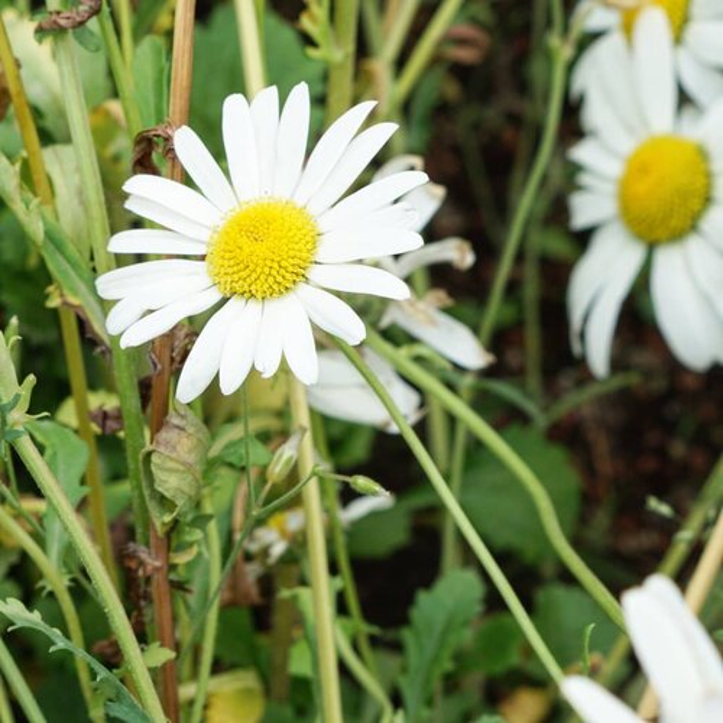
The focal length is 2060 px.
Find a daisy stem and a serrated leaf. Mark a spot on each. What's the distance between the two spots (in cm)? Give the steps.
Daisy stem: pixel (457, 512), depth ≈ 34.4 cm
Serrated leaf: pixel (437, 635), depth ≈ 43.9 cm
Gap in the image plane ≈ 3.3 cm
Depth gap = 43.9 − 34.4 = 9.5 cm
Straight-line distance = √(gap in the image plane² + depth gap²) = √(3.3² + 9.5²) = 10.1 cm
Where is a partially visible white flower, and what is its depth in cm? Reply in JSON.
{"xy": [431, 255], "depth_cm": 44.5}
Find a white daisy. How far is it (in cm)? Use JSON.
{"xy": [262, 242], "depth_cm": 34.4}
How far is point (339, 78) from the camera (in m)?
0.448
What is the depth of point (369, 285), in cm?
33.2
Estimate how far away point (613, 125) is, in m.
0.521
